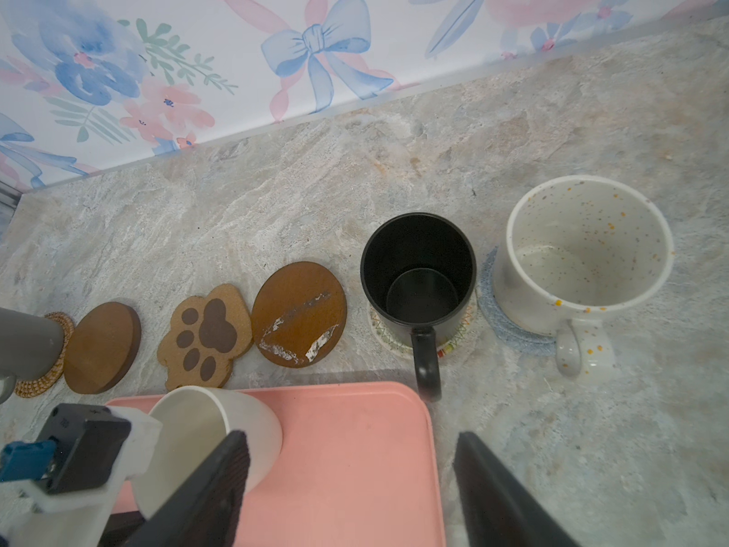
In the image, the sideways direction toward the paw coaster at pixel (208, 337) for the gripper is left.
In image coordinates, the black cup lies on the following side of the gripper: right.
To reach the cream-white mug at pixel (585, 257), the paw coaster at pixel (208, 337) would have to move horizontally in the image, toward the right.
